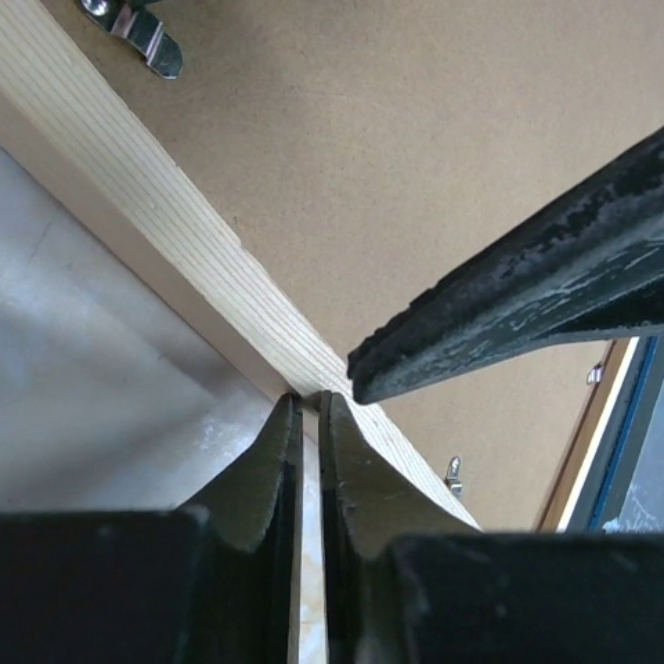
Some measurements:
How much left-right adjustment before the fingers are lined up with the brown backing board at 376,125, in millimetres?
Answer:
Looks like 18mm right.
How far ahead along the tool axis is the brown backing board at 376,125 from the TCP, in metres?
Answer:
About 0.072m.
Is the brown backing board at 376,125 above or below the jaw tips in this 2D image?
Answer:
In the 2D image, the brown backing board at 376,125 is above the jaw tips.
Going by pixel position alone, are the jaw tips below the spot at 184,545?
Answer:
No.
